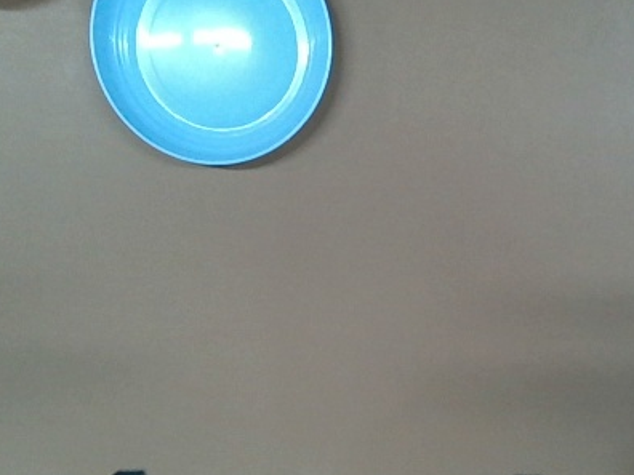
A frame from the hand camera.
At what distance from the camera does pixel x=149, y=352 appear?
About 0.599 m from the camera.

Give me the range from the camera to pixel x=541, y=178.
Depth: 0.541 m.

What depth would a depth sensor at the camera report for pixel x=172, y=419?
Pixel x=172, y=419 sits about 0.608 m away.

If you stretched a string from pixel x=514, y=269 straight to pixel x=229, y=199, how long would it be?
My estimate is 0.267 m.

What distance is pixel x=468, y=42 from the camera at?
Estimated at 0.529 m.

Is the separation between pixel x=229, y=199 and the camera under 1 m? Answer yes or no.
yes

